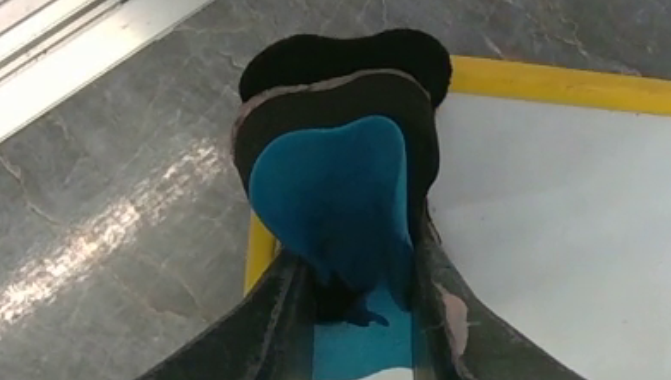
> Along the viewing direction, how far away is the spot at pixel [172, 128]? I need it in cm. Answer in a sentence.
The z-distance from the camera to the spot at pixel [172, 128] is 32.7 centimetres.
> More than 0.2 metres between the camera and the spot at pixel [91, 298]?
yes
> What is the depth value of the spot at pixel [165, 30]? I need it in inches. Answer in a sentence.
The spot at pixel [165, 30] lies at roughly 13.0 inches from the camera.
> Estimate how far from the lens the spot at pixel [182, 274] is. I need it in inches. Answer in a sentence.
The distance from the camera to the spot at pixel [182, 274] is 12.9 inches.
